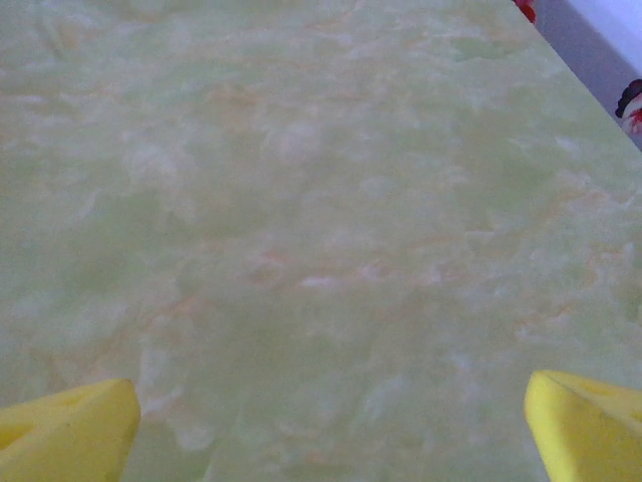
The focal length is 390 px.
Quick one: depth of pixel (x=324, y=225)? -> 0.192 m
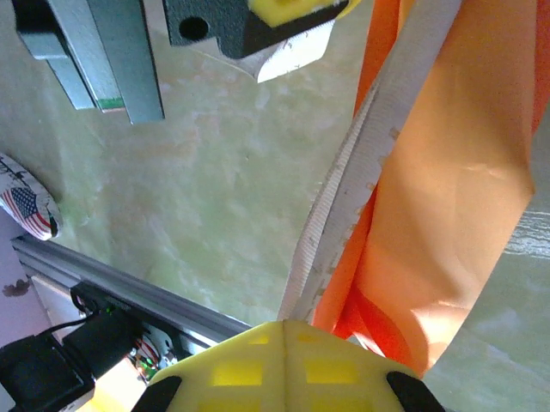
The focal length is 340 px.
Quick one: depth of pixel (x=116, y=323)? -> 0.392 m
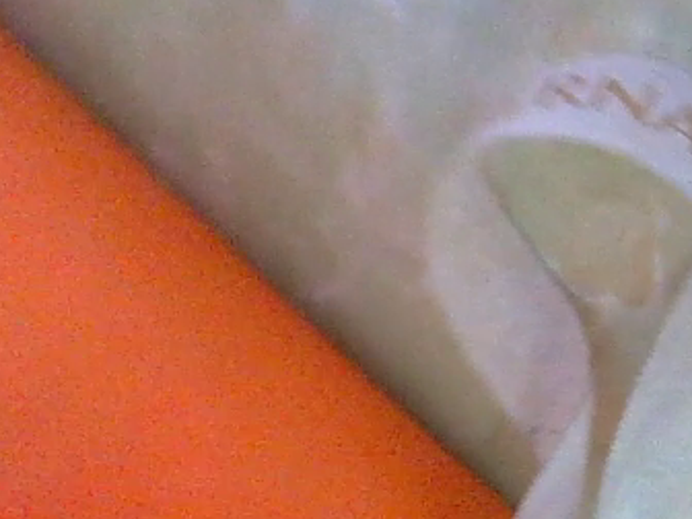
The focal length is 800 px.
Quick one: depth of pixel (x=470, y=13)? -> 0.151 m
